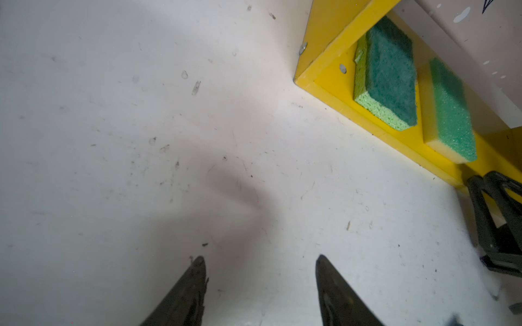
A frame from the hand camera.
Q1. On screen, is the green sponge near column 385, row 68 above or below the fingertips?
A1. above

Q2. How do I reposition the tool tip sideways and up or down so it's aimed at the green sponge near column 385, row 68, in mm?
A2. right: 122mm / up: 81mm

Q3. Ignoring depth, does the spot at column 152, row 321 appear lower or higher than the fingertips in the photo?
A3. lower

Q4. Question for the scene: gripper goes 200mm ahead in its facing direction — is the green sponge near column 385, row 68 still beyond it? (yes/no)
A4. no

